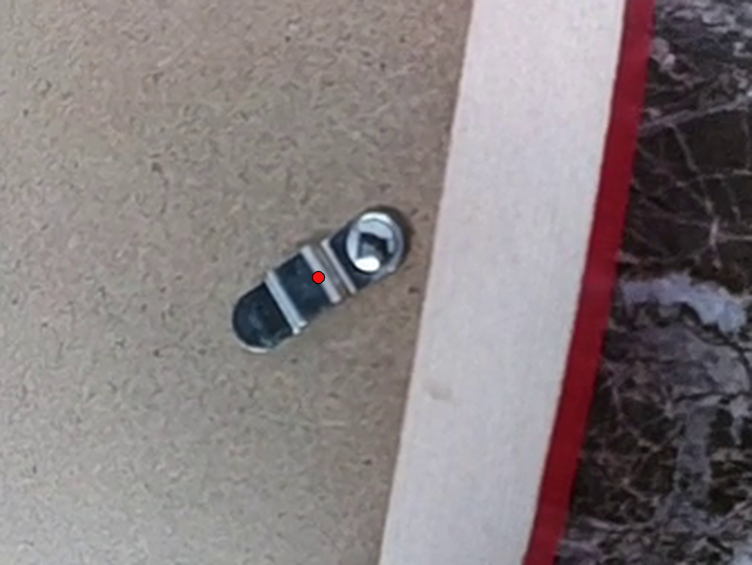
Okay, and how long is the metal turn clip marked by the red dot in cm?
2.7 centimetres

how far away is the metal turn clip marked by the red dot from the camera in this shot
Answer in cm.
9.4 centimetres

